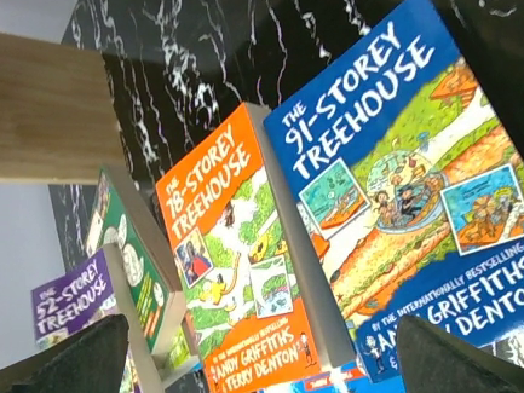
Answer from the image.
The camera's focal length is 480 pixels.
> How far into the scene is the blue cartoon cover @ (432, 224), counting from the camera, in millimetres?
It's 263 mm away.
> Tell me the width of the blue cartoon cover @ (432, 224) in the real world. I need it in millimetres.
About 127 mm, judging by the image.
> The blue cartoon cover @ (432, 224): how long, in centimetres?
Looks like 19.2 cm.
